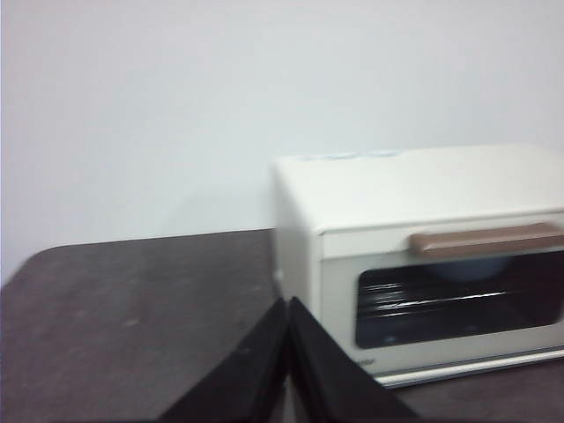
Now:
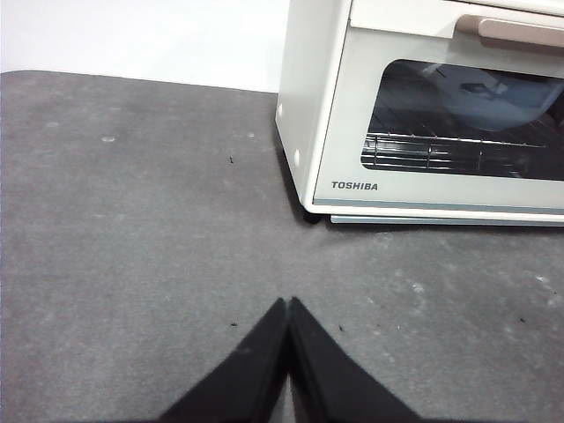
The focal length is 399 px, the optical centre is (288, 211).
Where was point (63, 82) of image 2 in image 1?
[86, 257]
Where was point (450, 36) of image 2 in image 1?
[405, 249]
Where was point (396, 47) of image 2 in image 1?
[363, 262]
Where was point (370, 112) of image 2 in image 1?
[353, 308]
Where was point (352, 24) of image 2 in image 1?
[324, 257]
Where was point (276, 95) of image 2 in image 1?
[273, 232]
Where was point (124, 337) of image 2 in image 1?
out of view
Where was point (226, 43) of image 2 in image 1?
[225, 197]
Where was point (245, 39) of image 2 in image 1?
[240, 191]
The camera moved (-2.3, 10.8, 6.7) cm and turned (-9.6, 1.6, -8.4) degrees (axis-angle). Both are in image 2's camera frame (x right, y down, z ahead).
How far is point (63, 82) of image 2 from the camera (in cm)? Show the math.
Match in image 1: (86, 257)
Lens distortion: small
With the camera's turn undone = (86, 257) rotated by (9.6, -1.6, 8.4) degrees = (72, 159)
Parallax in y = 159 - 82 = 77 px
Pixels from centre = 159 - 211 = -52 px
Depth = (focal length * move down - pixels from centre * move ahead) / parallax = (399 * 10.8 - (-52) * 6.7) / 77 = (4309.2 - (-348.4)) / 77 = 4657.6 / 77 = 60.5 cm
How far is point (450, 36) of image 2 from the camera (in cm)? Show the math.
Match in image 1: (405, 249)
Lens distortion: small
With the camera's turn undone = (405, 249) rotated by (9.6, -1.6, 8.4) degrees = (391, 198)
Parallax in y = 198 - 36 = 162 px
Pixels from centre = 198 - 211 = -13 px
Depth = (focal length * move down - pixels from centre * move ahead) / parallax = (399 * 10.8 - (-13) * 6.7) / 162 = (4309.2 - (-87.1)) / 162 = 4396.3 / 162 = 27.1 cm
